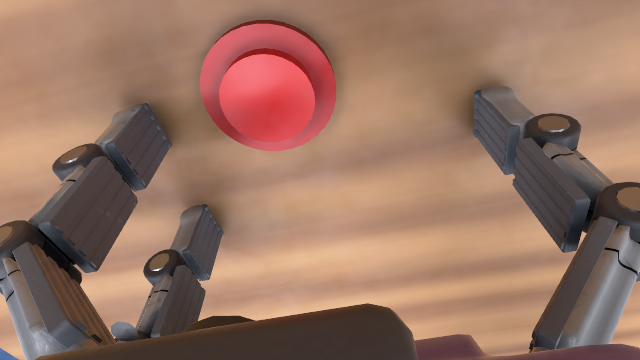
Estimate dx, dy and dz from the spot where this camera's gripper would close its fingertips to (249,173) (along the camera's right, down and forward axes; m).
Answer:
(-0.034, 0.010, 0.011)

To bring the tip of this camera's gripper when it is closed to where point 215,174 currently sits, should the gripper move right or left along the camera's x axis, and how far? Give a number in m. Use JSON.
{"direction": "left", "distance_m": 0.049}

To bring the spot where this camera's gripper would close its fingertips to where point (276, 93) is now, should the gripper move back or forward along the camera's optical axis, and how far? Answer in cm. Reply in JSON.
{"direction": "back", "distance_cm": 2.6}

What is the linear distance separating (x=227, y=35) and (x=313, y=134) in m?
0.048

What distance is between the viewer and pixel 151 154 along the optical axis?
138 millimetres

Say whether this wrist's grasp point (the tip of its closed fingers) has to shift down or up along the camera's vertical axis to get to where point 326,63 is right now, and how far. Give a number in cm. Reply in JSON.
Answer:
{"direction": "up", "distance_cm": 2.8}

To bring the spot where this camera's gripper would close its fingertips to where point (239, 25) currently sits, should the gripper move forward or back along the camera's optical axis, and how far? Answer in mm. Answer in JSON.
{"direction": "back", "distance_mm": 29}

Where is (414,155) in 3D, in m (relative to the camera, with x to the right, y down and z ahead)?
(0.041, -0.011, 0.160)

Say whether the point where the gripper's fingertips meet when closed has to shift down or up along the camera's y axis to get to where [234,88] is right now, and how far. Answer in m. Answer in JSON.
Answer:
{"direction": "up", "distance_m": 0.019}

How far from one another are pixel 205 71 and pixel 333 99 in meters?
0.047

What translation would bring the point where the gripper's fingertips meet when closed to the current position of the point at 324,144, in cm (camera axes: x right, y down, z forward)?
(0.0, -0.2, 0.2)

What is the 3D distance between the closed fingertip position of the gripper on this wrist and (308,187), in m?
0.024

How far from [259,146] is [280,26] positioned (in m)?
0.048

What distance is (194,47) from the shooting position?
0.426ft

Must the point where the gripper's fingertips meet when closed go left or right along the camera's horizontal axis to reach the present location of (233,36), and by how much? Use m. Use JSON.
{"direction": "left", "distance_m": 0.031}

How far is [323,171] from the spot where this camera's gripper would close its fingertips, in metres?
0.014

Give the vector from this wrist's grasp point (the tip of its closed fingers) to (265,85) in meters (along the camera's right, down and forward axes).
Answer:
(-0.021, -0.020, -0.028)

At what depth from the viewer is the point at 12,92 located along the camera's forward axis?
0.139 meters

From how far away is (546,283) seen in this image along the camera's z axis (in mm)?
219

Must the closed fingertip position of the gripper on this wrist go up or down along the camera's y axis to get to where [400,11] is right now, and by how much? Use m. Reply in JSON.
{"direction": "up", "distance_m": 0.044}
